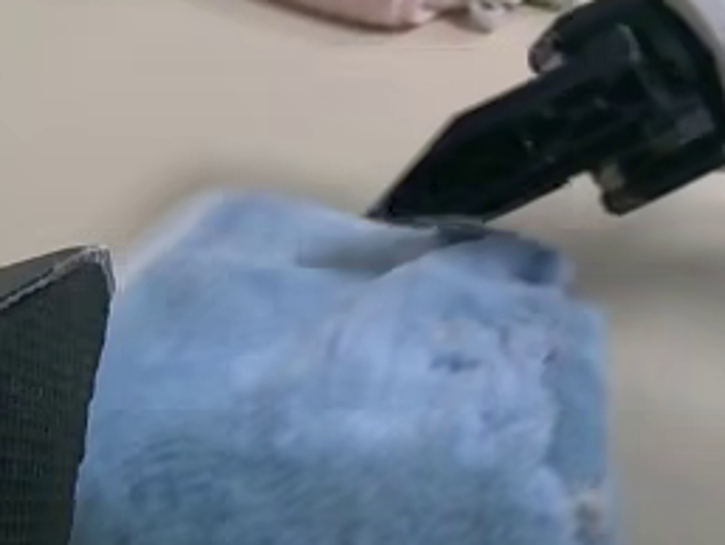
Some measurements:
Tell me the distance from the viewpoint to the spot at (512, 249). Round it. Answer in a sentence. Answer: Along the camera's viewing axis, the spot at (512, 249) is 12 inches out.
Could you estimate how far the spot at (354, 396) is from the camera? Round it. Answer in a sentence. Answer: From the viewpoint of this photo, the spot at (354, 396) is 8 inches away.
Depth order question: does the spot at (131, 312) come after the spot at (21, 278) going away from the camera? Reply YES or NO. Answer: YES
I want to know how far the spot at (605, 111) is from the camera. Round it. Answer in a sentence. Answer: Looking through the camera, the spot at (605, 111) is about 12 inches away.
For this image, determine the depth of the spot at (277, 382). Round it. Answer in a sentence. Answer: As far as I can tell, the spot at (277, 382) is 8 inches from the camera.
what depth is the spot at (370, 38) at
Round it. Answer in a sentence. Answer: The spot at (370, 38) lies at roughly 22 inches from the camera.
